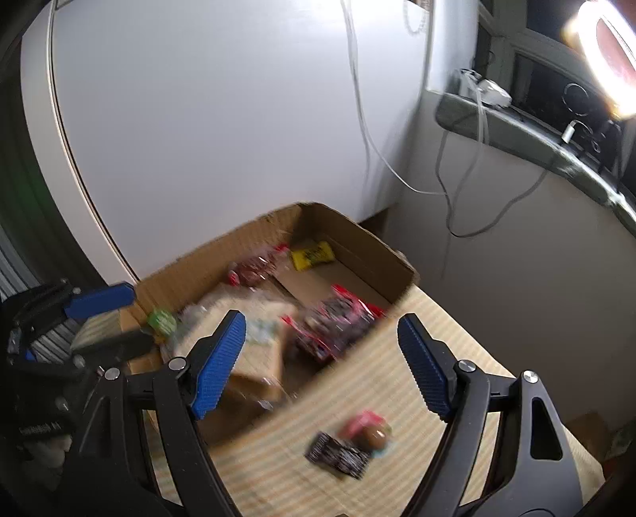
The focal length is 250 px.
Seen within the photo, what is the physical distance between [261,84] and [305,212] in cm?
17.7

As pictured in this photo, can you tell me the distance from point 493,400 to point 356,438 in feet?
0.521

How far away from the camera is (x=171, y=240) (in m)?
0.291

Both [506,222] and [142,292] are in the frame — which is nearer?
[142,292]

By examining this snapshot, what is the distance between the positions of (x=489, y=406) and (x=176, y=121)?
32.9 centimetres

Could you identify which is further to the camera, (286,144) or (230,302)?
(286,144)

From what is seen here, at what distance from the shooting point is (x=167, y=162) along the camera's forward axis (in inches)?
9.10

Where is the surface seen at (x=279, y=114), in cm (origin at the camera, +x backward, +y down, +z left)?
(-29.1, -18.5, 5.4)

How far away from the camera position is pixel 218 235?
0.343 m

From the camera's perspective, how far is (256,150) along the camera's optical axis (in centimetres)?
30.5

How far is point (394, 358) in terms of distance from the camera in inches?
8.71

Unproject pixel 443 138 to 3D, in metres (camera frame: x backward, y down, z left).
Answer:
(-0.450, -0.248, -0.273)

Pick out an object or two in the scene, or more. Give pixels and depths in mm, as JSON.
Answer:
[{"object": "pink-wrapped round sweet", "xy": [371, 433], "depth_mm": 158}, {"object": "dark wrapped bar", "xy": [338, 455], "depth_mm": 149}]

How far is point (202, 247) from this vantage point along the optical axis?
0.238 metres

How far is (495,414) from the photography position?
0.532ft

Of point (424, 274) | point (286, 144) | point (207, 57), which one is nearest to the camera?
point (207, 57)

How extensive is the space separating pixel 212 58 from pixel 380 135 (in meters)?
0.352

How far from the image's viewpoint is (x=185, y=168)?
252 millimetres
